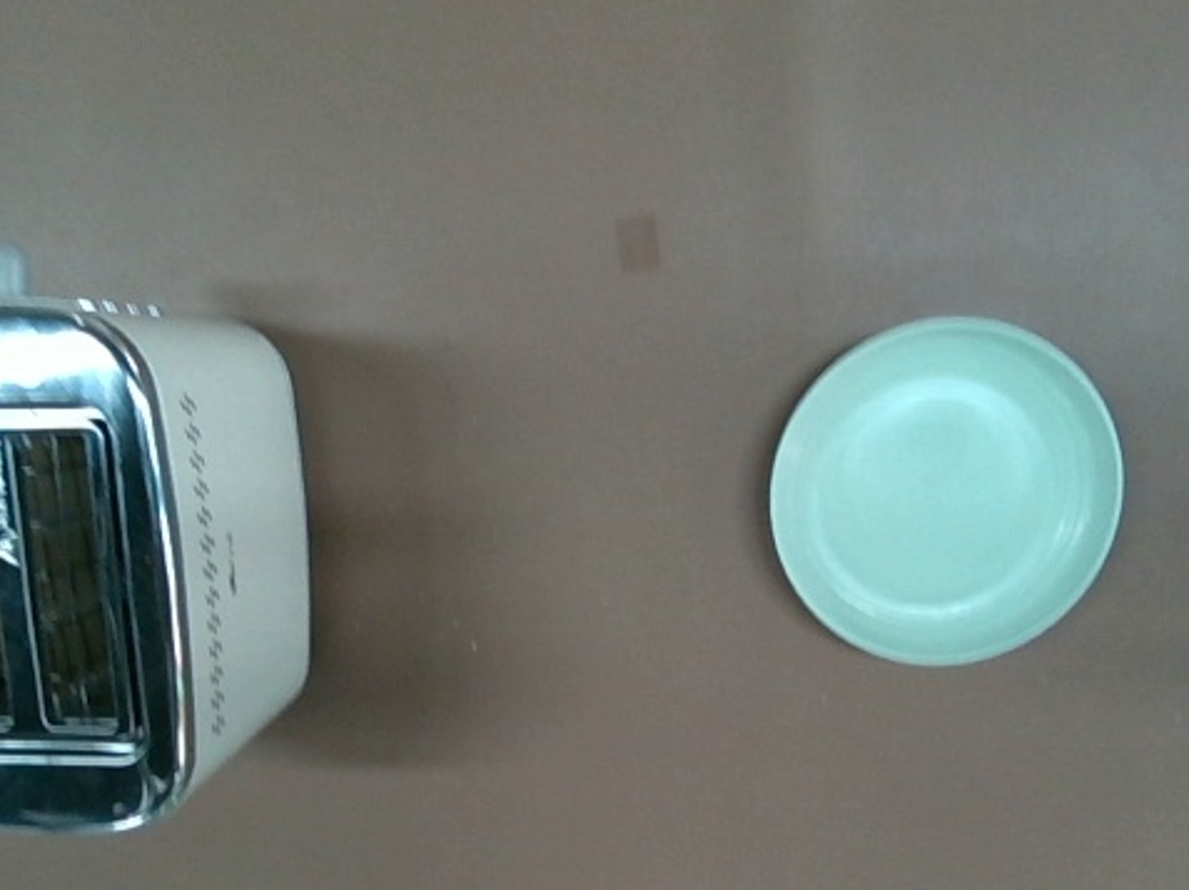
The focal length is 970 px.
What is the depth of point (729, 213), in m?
0.552
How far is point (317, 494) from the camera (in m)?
0.604
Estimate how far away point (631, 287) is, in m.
0.564
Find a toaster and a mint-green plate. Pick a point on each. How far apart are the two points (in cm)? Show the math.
Toaster: at (73, 472), depth ~ 43.4 cm
Mint-green plate: at (950, 464), depth ~ 56.8 cm
Gap across the image ~ 44.7 cm
Depth gap = 56.8 - 43.4 = 13.4 cm
Total distance = sqrt(gap across the image**2 + depth gap**2) = sqrt(44.7**2 + 13.4**2) = 46.7 cm
